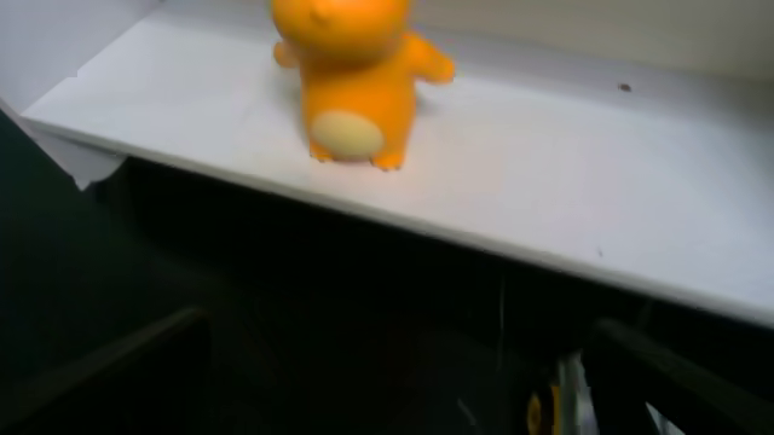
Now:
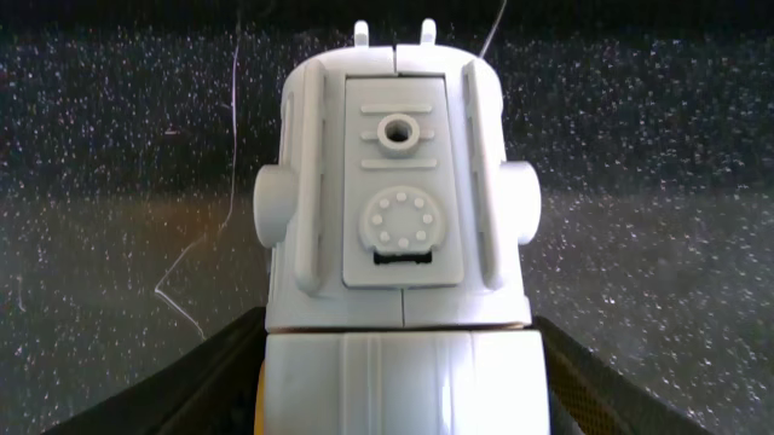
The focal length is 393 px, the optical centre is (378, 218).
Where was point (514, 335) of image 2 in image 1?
out of view
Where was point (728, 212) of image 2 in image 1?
out of view
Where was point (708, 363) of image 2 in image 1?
out of view
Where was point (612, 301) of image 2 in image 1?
out of view
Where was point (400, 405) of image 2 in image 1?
out of view
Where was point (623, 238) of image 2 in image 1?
out of view
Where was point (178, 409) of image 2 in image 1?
on the gripper
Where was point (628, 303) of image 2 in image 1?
out of view
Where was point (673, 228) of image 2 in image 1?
out of view
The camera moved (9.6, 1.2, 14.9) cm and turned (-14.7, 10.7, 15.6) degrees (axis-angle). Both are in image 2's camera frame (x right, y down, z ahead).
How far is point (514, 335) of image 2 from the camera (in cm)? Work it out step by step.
Same point in image 1: out of view, so can't triangulate
Estimated depth ~ 6.9 cm
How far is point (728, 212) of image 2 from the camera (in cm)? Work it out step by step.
Same point in image 1: out of view, so can't triangulate
Estimated depth ~ 13.9 cm
